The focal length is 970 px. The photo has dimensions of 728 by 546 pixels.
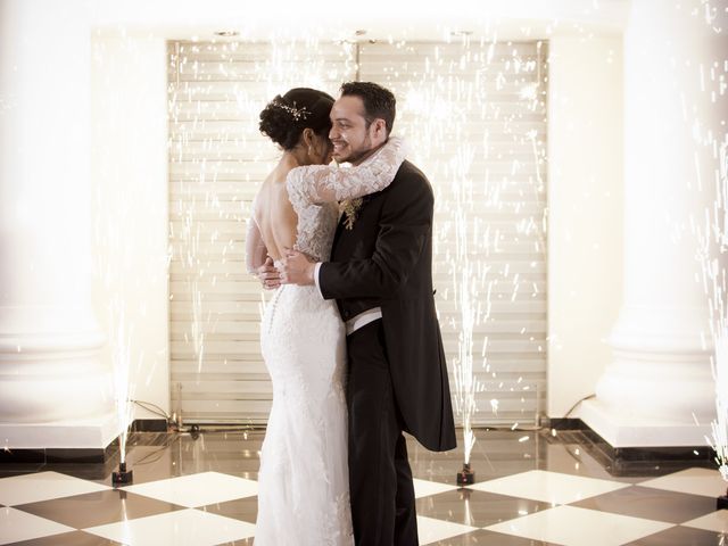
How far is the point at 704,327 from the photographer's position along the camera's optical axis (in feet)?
15.3

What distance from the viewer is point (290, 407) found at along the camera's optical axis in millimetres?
2596

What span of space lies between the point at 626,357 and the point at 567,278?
662 mm

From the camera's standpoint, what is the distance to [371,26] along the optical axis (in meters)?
4.99

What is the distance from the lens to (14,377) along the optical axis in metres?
4.61

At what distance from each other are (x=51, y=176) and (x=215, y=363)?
138 cm

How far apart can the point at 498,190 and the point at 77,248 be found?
2261 millimetres

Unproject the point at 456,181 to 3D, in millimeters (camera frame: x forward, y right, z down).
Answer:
(5359, 514, -508)

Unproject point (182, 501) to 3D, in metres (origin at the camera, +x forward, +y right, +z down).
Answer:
(3.80, -0.71, 0.90)

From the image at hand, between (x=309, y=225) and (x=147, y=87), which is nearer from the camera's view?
(x=309, y=225)

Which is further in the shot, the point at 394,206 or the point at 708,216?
the point at 708,216

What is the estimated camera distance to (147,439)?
5.04 metres

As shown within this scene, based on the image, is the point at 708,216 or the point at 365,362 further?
the point at 708,216

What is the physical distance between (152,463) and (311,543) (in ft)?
6.94

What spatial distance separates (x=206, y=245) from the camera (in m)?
5.37

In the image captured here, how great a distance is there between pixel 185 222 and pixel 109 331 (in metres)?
0.73

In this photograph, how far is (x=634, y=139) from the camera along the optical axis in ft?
15.7

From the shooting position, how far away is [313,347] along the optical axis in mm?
2559

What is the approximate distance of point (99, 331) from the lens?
4855 mm

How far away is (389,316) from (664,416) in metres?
2.59

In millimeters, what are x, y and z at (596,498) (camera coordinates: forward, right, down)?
(3814, 918, 891)
